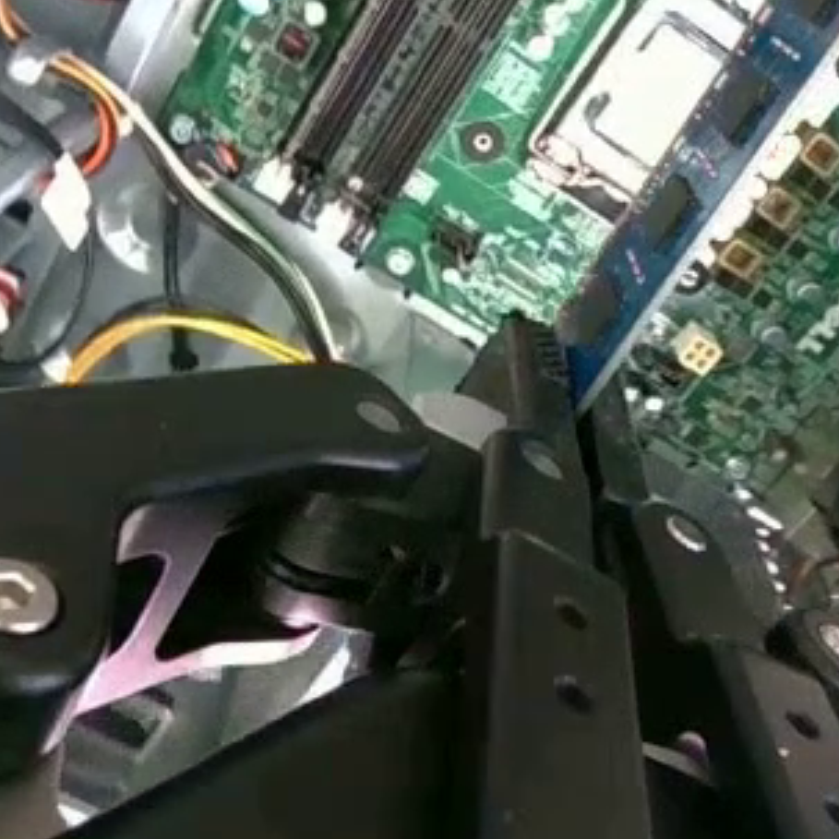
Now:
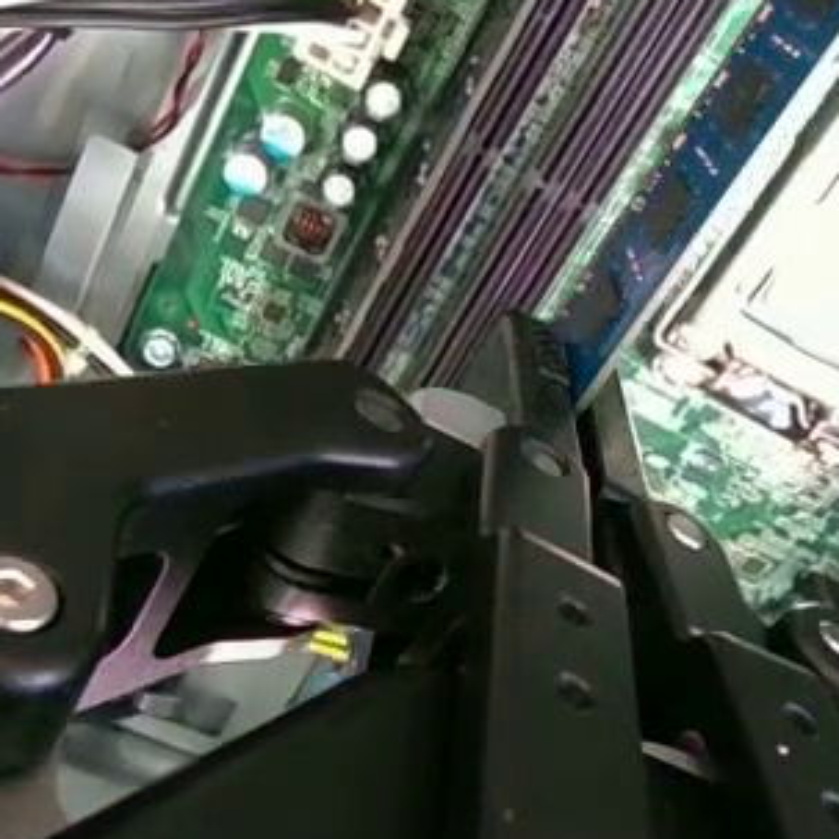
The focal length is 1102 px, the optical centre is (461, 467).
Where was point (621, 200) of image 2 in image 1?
[508, 41]
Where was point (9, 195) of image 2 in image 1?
[87, 11]
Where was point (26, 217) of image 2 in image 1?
[93, 32]
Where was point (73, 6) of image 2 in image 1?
out of view
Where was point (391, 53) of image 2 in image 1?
out of view
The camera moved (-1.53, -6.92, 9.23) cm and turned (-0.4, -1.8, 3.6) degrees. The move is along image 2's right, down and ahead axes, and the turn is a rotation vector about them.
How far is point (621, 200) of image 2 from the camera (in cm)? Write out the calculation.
Same point in image 1: (508, 41)
Lens distortion: small
With the camera's turn undone = (508, 41) rotated by (0.4, 1.8, -3.6) degrees = (516, 28)
Shift in y = 28 - 200 = -172 px
Pixels from centre = 28 - 467 = -439 px
Depth = (focal length * move down - pixels from centre * move ahead) / shift = (1102 * (-6.92) - (-439) * 9.23) / (-172) = (-7625.84 - (-4051.97)) / (-172) = -3573.87 / (-172) = 20.8 cm
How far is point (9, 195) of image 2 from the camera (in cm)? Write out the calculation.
Same point in image 1: (87, 11)
Lens distortion: small
With the camera's turn undone = (87, 11) rotated by (0.4, 1.8, -3.6) degrees = (96, 30)
Shift in y = 30 - 195 = -165 px
Pixels from centre = 30 - 467 = -437 px
Depth = (focal length * move down - pixels from centre * move ahead) / shift = (1102 * (-6.92) - (-437) * 9.23) / (-165) = (-7625.84 - (-4033.51)) / (-165) = -3592.33 / (-165) = 21.8 cm
